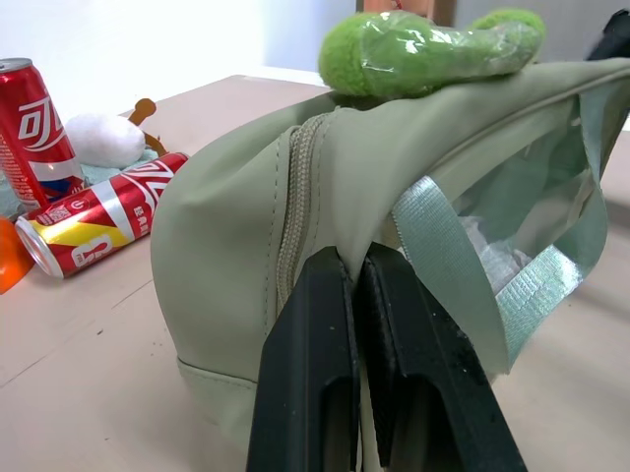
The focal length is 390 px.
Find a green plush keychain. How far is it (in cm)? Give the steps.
Position in the image: (390, 54)
Edge pixels: (320, 55), (536, 52)
Size in pixels = sqrt((536 - 320)**2 + (55 - 52)**2) = 216 px
Real size ~ 6.9 cm
Depth = focal length * real size / size in pixels = 390 * 6.9 / 216 = 12.5 cm
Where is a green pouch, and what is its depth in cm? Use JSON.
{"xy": [471, 176], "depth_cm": 13.0}
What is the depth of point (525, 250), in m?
0.186
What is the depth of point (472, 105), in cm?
12.2
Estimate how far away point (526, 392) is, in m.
0.202
